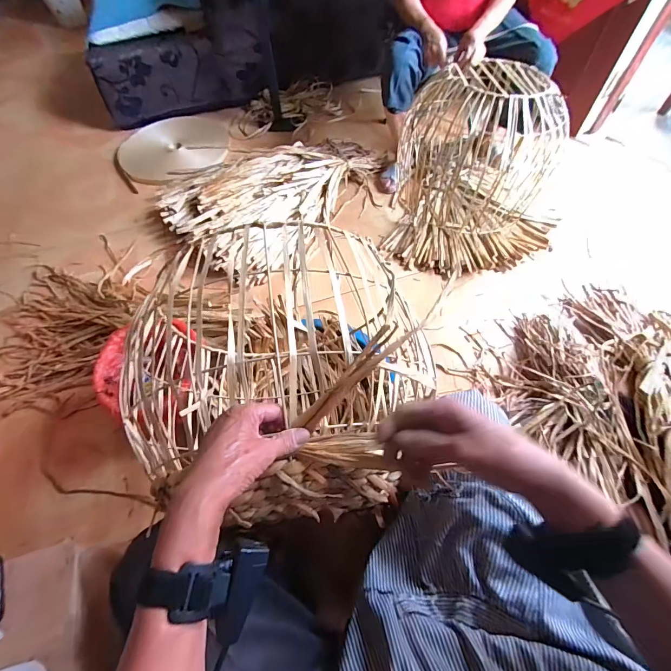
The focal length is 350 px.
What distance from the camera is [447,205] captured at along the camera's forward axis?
4.106ft

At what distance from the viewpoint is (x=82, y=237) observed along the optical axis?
1293mm

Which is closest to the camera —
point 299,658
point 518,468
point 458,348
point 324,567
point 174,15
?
point 518,468

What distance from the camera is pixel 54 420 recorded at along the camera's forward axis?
957 millimetres

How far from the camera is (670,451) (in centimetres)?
82.4

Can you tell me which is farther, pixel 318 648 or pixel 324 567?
pixel 324 567

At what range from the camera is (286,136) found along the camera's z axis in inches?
63.60

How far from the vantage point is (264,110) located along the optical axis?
5.554ft

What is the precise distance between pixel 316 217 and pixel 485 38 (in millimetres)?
762

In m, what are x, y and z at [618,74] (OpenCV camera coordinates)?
(1.105, -1.020, 1.356)

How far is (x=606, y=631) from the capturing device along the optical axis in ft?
1.207

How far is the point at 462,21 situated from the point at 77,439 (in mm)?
1731

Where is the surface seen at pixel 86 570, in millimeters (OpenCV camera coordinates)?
(-320, 302, 447)

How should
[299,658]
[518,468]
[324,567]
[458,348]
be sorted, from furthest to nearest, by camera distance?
[458,348] > [324,567] > [299,658] > [518,468]

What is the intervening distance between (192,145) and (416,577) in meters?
1.792

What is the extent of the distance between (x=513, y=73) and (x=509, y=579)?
137.0 cm

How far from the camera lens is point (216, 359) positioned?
2.823ft

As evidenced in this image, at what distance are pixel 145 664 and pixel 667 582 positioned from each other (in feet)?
1.272

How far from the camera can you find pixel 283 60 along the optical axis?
164.7 cm

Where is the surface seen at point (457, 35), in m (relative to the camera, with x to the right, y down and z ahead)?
(0.421, -1.035, 1.197)

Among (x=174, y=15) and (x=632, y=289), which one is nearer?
(x=632, y=289)

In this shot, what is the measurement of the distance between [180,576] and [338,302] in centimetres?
31.6

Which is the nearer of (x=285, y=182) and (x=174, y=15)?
(x=285, y=182)
